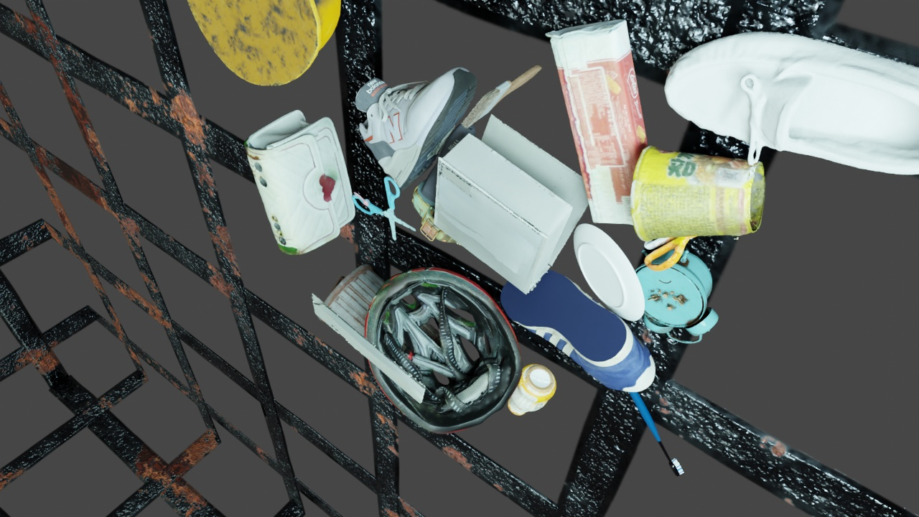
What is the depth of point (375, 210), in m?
1.057
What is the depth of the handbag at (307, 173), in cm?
105.7
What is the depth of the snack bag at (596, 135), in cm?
70.5
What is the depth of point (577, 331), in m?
0.845
